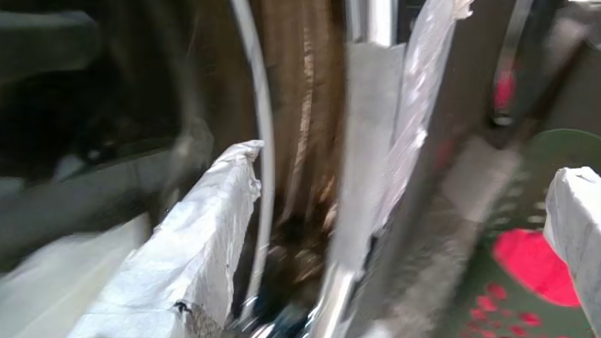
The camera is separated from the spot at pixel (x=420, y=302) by 72.7 centimetres.
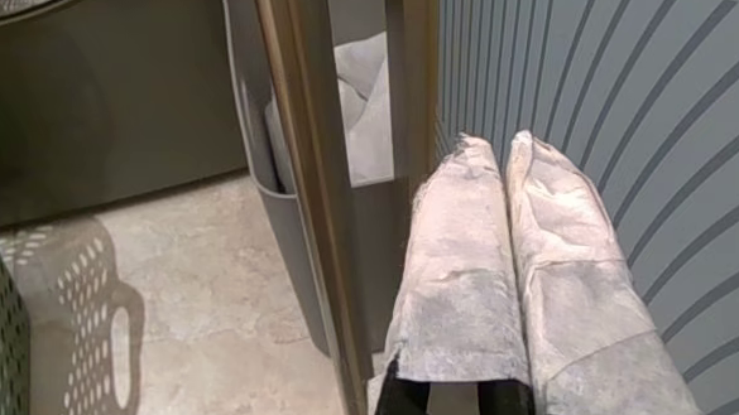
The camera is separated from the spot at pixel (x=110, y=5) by 73.0 centimetres.
